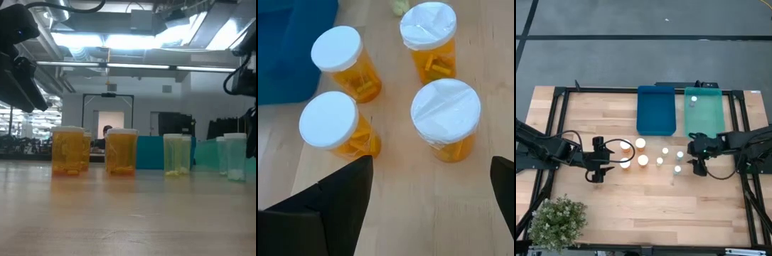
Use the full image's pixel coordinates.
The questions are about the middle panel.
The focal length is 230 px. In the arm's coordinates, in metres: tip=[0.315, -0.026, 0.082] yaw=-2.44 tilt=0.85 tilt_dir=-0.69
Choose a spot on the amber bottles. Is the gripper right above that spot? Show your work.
Amber bottles: at (445, 116)
Spot straight below the gripper: (445, 204)
Error right in the picture ≈ 0.008 m
Error up in the picture ≈ 0.040 m
Picture right, in the arm's axes = (cos(yaw), sin(yaw)) = (cos(-2.44), sin(-2.44)) = (-0.764, -0.645)
Picture up, in the arm's axes = (-sin(yaw), cos(yaw)) = (0.645, -0.764)
Move = error right × picture right + error up × picture up = 0.008 × (-0.764, -0.645) + 0.040 × (0.645, -0.764) = (0.020, -0.036) m
Goal = tip + move = (0.315, -0.026) + (0.020, -0.036) = (0.335, -0.062) m
Length of the move = √(0.020² + (-0.036)²) = 0.041 m
Lined up (within 0.02 m)? 0.041 ≥ 0.02, so no
